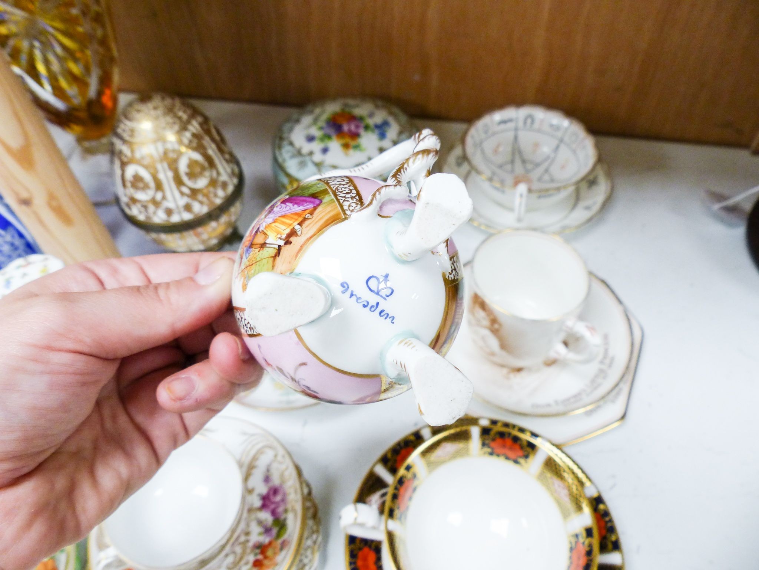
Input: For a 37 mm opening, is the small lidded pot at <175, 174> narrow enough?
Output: nope
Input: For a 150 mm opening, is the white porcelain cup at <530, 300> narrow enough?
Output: yep
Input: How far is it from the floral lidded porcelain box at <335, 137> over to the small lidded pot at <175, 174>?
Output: 96 mm
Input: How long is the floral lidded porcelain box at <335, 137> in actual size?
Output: 81 mm
